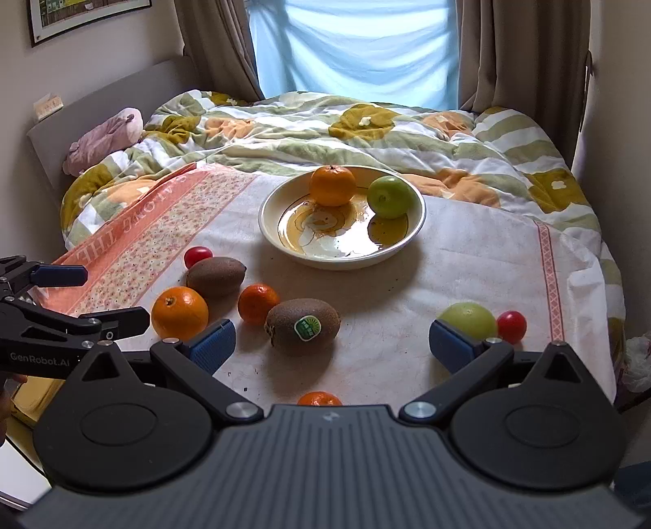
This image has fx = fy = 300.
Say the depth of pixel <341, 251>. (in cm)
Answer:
34.0
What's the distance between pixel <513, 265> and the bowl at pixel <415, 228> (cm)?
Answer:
13.0
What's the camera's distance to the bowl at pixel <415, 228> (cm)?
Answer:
31.5
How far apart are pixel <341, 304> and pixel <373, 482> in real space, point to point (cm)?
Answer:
25.6
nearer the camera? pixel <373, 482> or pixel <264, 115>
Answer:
pixel <373, 482>
